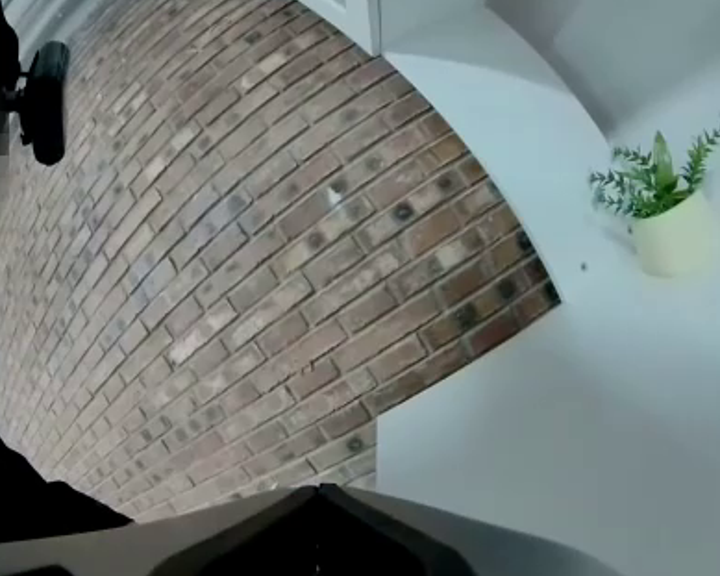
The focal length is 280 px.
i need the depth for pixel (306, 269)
57.1 centimeters
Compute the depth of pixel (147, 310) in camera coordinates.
58.7 centimeters
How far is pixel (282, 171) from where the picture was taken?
57.4 centimeters
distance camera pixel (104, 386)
59.4 centimeters
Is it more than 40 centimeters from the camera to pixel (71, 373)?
yes
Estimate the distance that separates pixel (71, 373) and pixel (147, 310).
45.3 centimeters
